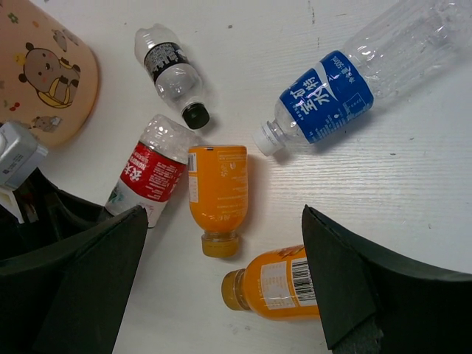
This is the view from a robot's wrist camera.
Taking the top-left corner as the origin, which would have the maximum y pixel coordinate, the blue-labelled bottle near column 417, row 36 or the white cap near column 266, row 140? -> the white cap
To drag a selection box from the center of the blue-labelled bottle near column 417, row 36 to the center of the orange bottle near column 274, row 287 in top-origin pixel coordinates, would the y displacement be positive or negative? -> positive
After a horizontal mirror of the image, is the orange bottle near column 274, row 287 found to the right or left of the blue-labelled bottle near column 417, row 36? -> right
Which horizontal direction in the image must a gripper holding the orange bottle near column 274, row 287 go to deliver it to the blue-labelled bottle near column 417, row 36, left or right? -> right
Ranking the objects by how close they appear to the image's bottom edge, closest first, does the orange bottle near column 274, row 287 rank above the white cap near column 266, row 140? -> yes
